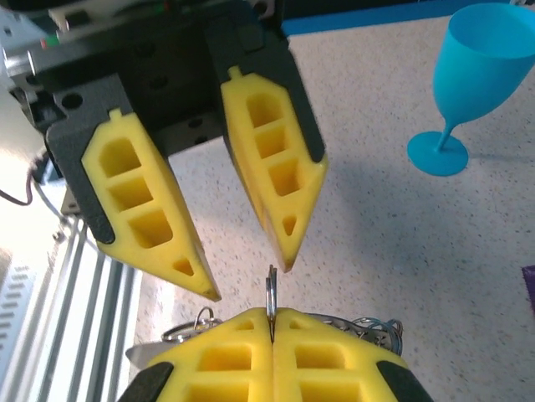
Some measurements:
Do you know how far the fingertips are from the blue goblet?
A. 632 millimetres B. 298 millimetres C. 2837 millimetres D. 1339 millimetres
B
